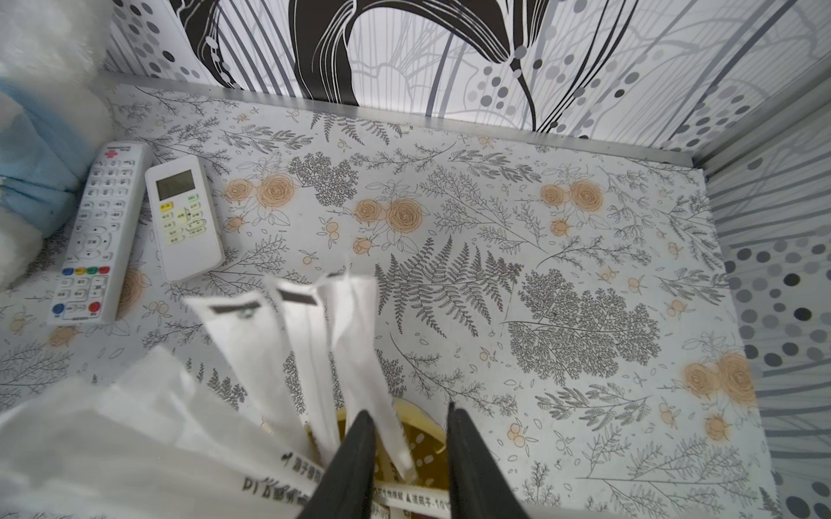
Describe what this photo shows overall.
The camera looks down at a tabletop covered in a pattern of flowers, ferns and leafy sprigs, with dark gripper fingers at the bottom edge. Long, thin white packets stand in a container near the gripper, and remote controls lie to the left beside something fluffy. Behind the table is a surface with a bold pattern of dots and curving lines.
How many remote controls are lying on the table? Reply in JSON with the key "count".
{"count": 2}
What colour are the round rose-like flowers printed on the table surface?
Pale orange
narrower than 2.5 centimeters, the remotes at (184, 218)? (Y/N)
N
